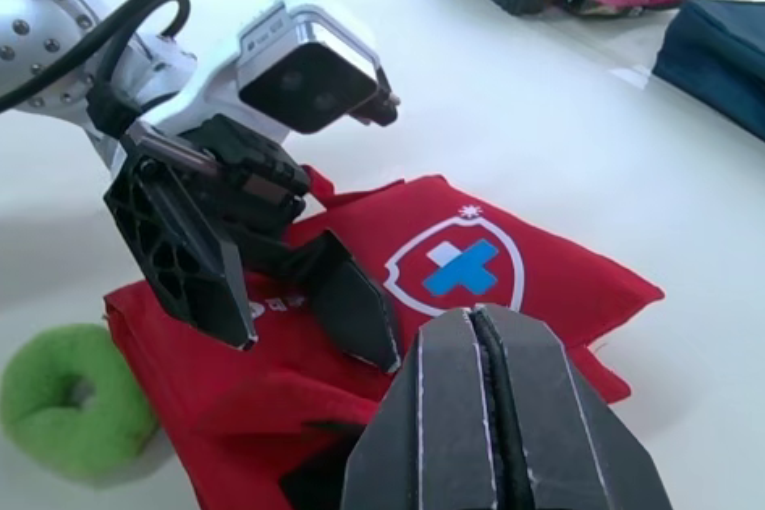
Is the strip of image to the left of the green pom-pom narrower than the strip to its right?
Yes
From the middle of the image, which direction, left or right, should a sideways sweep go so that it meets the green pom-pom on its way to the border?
Left
